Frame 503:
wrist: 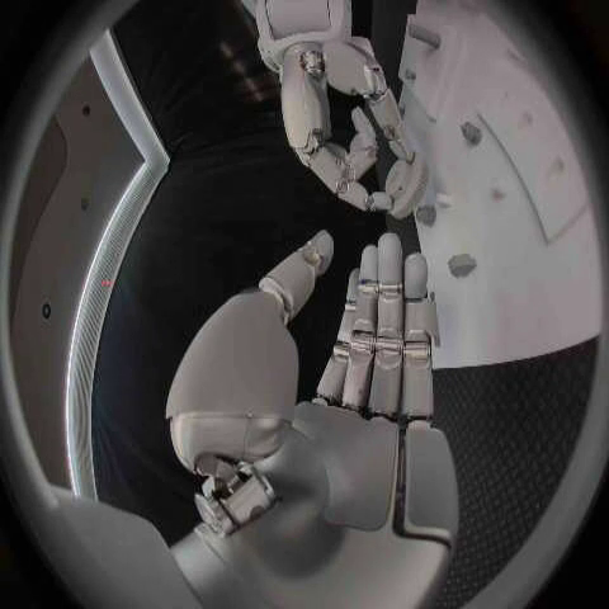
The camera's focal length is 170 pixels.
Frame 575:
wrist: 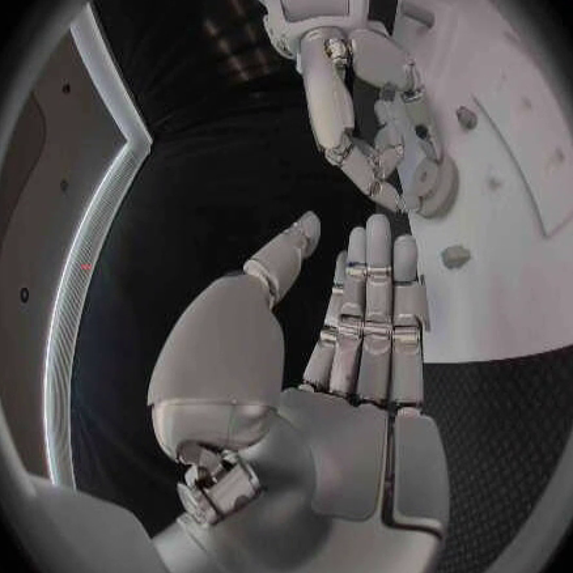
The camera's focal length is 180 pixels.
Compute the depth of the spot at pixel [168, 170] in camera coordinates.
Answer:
102.7 cm
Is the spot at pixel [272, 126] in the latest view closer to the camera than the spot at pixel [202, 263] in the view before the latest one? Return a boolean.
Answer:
False
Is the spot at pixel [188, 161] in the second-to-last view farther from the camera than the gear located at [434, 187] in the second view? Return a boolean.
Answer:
True
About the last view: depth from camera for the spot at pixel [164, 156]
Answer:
110.0 cm
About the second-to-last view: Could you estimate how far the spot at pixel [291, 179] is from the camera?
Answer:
88.1 cm
